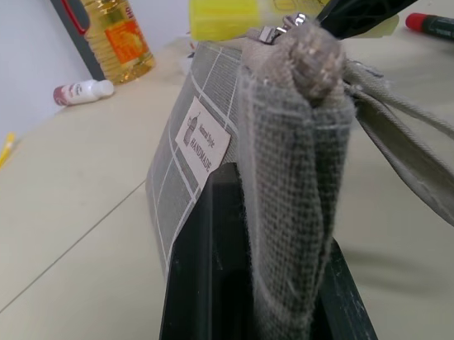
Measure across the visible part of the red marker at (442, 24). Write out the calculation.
Real size ≈ 2.0 cm
Edges: (439, 37), (444, 17)
Size in the image = sqrt((444 - 439)^2 + (37 - 17)^2) = 21 px
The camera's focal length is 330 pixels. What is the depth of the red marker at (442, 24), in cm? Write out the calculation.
Distance from the camera = focal length * real size / size in the image = 330 * 2.0 / 21 = 31.4 cm
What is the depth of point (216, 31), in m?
0.16
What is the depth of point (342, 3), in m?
0.14
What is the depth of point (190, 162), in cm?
14.2
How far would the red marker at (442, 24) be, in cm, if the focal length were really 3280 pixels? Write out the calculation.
Distance from the camera = focal length * real size / size in the image = 3280 * 2.0 / 21 = 312.4 cm
